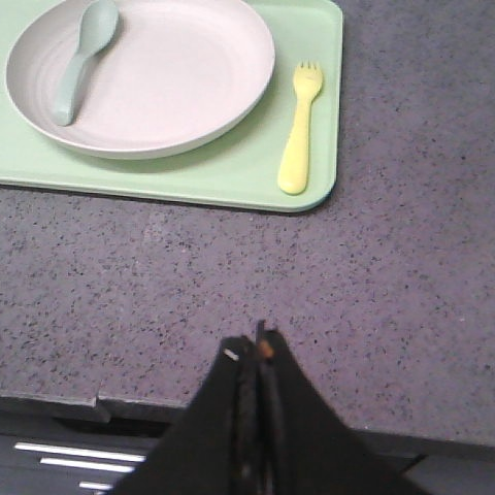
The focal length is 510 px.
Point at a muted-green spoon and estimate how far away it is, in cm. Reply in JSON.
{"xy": [99, 21], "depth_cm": 48.5}
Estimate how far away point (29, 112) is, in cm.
41.0
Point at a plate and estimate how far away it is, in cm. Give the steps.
Pixel: (184, 69)
Edge pixels: (5, 79), (269, 79)
Span in the image = 269 − 5 = 264 px
Real span ≈ 21.5 cm
Distance from the camera = focal length × real span / span in the image = 510 × 21.5 / 264 = 41.5 cm
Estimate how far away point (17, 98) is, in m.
0.407
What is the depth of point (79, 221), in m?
0.370
